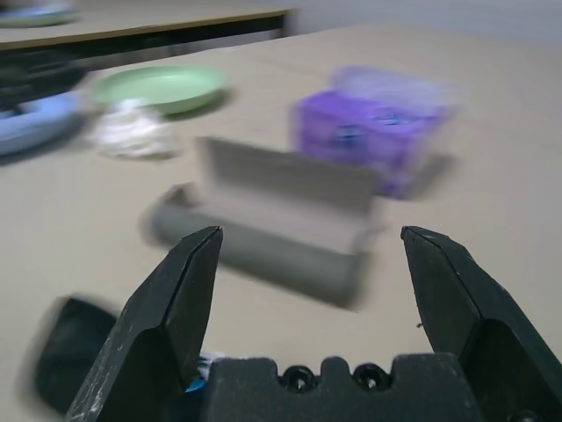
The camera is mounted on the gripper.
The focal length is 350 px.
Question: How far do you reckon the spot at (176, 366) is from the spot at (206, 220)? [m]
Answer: Just about 0.168 meters.

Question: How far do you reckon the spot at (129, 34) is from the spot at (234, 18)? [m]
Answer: Just about 0.399 meters.

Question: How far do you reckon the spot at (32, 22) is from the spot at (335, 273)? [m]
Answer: Just about 1.332 meters.

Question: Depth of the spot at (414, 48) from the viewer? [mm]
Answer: Around 828 millimeters.

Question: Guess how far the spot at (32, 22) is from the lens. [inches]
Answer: That's 42.0 inches.

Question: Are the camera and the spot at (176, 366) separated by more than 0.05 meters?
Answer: Yes.

